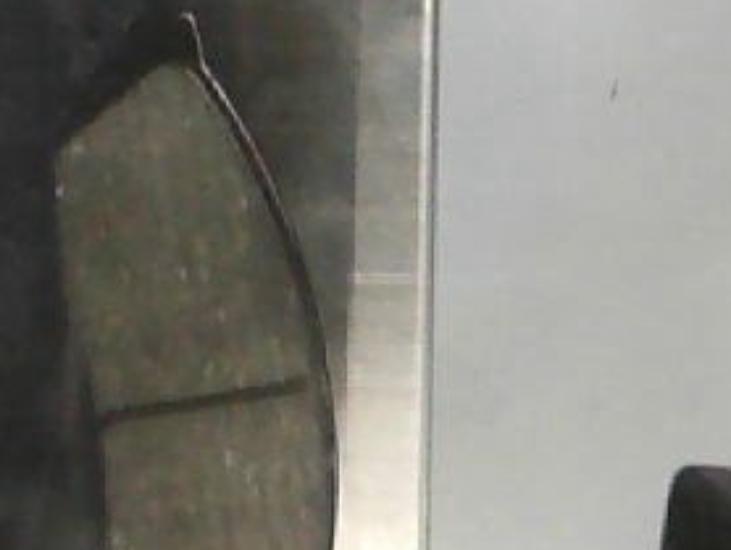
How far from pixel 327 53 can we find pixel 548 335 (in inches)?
29.44

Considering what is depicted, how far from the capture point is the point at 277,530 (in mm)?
196

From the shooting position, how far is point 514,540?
932 millimetres

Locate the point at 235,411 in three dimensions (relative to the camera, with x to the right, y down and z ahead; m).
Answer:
(-0.019, 0.020, 0.194)

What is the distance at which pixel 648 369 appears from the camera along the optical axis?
928 mm

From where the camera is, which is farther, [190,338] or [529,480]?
[529,480]

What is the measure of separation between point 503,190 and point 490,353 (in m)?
0.116

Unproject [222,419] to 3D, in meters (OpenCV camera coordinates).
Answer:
(-0.021, 0.022, 0.194)

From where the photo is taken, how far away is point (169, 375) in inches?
7.61

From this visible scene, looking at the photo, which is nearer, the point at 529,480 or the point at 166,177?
the point at 166,177

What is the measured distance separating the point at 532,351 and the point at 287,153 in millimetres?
747

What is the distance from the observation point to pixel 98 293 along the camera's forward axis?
0.196 m

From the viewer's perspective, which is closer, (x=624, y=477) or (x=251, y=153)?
(x=251, y=153)

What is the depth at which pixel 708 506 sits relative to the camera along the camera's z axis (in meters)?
0.106

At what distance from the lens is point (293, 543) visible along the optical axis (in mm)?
196

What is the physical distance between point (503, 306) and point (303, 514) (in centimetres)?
73.9

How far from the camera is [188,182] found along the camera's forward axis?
0.624 ft

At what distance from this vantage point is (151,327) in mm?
193

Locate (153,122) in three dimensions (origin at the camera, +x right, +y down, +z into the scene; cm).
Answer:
(-3.1, -2.3, 19.1)

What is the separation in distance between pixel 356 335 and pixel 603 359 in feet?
2.456
